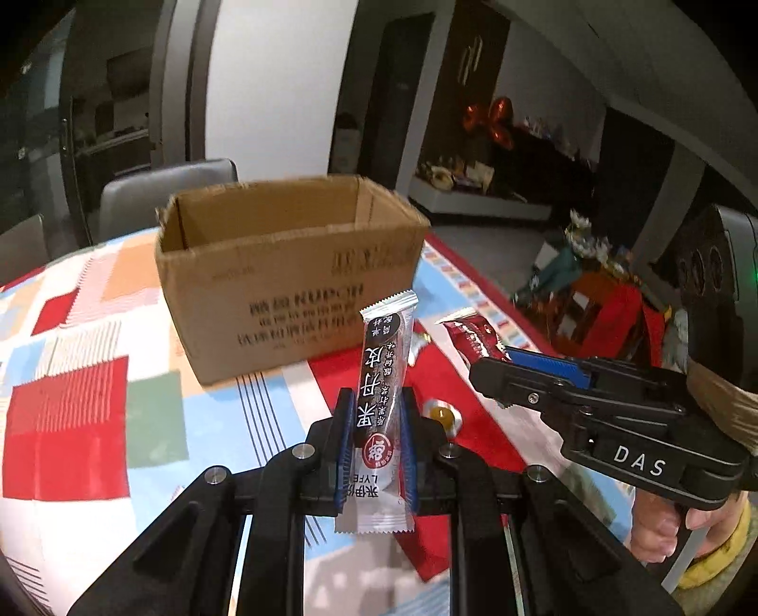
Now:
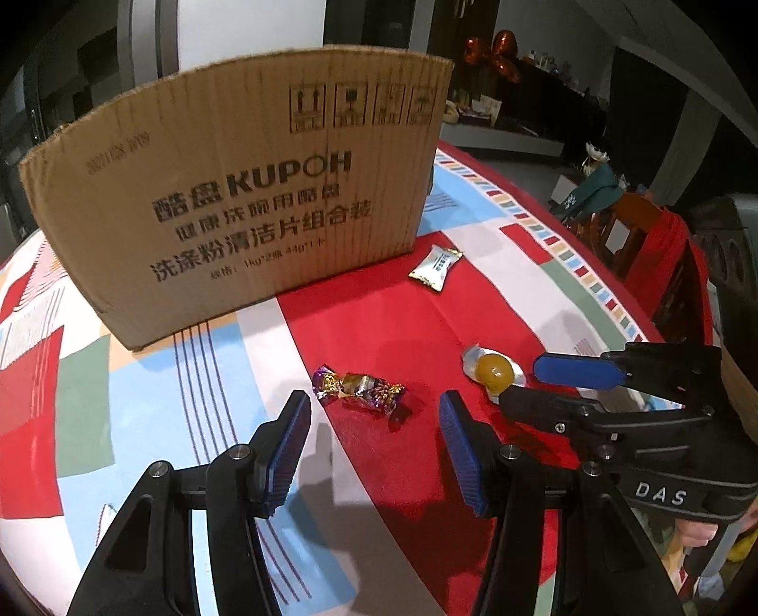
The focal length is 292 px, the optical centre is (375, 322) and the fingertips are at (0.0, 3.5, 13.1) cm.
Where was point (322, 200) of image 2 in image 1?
[344, 310]
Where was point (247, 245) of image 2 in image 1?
[297, 331]
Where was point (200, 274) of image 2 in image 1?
[266, 345]
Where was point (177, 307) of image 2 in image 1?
[245, 361]
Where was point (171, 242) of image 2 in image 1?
[255, 326]
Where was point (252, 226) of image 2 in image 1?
[303, 321]
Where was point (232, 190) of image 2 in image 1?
[296, 302]
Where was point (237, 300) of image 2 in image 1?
[283, 361]
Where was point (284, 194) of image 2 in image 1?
[323, 306]
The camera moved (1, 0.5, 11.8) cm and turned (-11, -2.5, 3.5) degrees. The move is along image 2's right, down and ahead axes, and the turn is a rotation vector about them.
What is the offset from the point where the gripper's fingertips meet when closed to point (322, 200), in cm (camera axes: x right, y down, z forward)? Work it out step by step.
In image 1: (344, 310)
Lens distortion: too large to triangulate
Depth ≈ 14.9 cm
Right of the camera ≈ -2.9 cm
Down from the camera ≈ -6.7 cm
From the fingertips = (right, down, depth) − fingertips = (-2.9, -6.7, 14.9) − (0.0, 3.5, 13.1) = (-2.9, -10.2, 1.8) cm
Would closing now pinch that exact spot? no
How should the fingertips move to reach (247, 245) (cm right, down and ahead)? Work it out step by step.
In image 1: (297, 331)
Lens distortion: too large to triangulate
Depth ≈ 14.6 cm
Right of the camera ≈ -7.1 cm
Down from the camera ≈ -4.3 cm
From the fingertips = (right, down, depth) − fingertips = (-7.1, -4.3, 14.6) − (0.0, 3.5, 13.1) = (-7.1, -7.8, 1.5) cm
Would closing now pinch that exact spot? no
